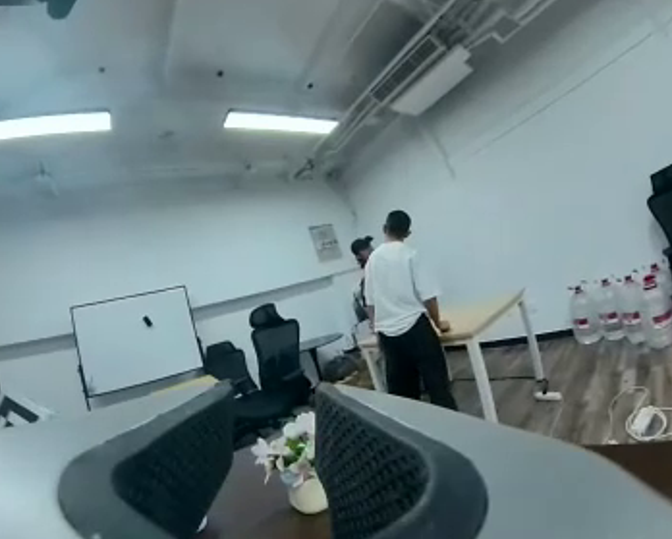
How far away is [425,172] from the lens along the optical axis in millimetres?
3654

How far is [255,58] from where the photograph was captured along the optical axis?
233.5 centimetres

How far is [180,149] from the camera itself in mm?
2964

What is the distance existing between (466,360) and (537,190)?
1974mm

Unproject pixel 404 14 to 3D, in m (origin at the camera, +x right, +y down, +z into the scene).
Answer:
(0.827, -2.567, 2.407)

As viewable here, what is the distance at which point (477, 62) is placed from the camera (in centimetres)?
274.3

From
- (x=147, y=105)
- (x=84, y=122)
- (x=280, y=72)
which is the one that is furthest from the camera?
(x=280, y=72)

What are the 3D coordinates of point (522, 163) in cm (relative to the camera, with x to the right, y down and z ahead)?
(195.8, -104.0, 275.5)

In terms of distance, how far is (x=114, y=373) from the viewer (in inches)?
89.02

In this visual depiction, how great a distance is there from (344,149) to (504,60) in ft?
8.178

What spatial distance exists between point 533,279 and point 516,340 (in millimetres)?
748

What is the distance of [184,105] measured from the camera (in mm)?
2399

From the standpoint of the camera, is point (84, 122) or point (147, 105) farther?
point (147, 105)

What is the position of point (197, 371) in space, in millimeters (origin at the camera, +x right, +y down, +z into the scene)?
(-1463, 1151, 2876)

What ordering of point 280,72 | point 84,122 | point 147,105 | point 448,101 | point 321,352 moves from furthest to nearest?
point 321,352, point 448,101, point 280,72, point 147,105, point 84,122

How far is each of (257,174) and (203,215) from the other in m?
1.058

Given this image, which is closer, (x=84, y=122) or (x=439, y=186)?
(x=84, y=122)

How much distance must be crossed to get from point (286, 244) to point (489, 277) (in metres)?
2.571

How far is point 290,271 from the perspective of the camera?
12.761 feet

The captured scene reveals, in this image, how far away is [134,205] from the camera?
2859 millimetres

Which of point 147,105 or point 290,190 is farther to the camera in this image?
point 290,190

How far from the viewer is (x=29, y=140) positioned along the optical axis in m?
1.756

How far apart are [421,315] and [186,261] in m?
2.657
